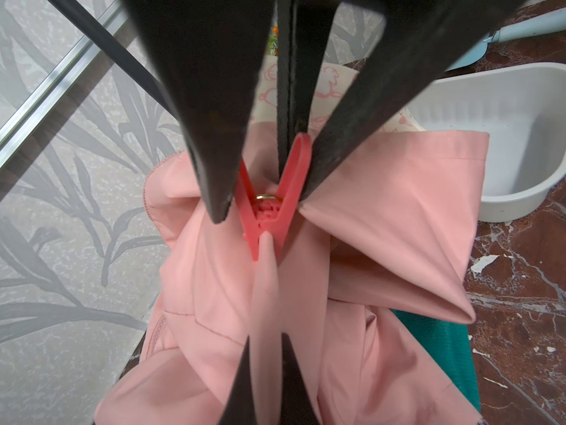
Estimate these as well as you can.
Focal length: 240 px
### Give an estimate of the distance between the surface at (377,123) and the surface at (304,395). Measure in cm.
The distance separating the surface at (377,123) and the surface at (304,395) is roughly 7.0 centimetres.

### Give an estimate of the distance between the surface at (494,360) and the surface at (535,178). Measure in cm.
The distance separating the surface at (494,360) and the surface at (535,178) is roughly 18.1 centimetres.

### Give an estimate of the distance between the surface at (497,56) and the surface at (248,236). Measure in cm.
The distance separating the surface at (497,56) and the surface at (248,236) is roughly 48.7 centimetres.

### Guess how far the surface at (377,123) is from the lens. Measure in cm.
In this image, the depth of the surface at (377,123) is roughly 6.2 centimetres.

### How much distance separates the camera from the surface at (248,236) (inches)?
From the lens, the surface at (248,236) is about 3.5 inches away.

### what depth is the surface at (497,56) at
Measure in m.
The estimated depth of the surface at (497,56) from the camera is 0.364 metres.

